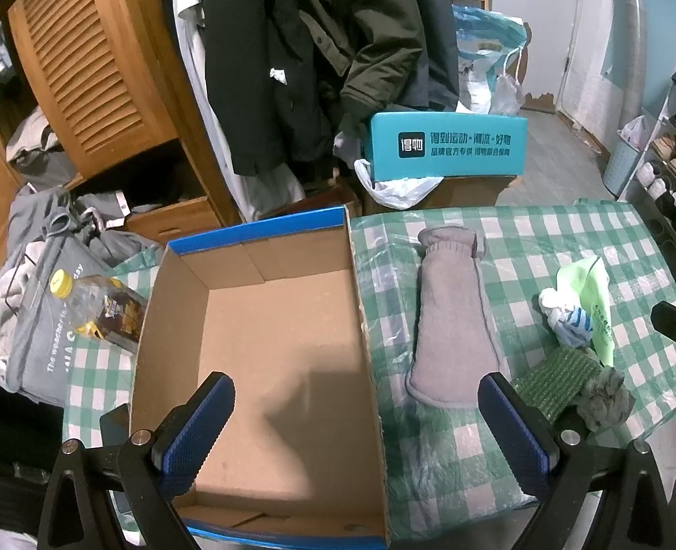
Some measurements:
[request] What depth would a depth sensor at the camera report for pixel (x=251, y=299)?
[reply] 38.7 centimetres
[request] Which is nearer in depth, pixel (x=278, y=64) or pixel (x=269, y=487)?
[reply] pixel (x=269, y=487)
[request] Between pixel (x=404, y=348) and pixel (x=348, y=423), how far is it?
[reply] 10.3 centimetres
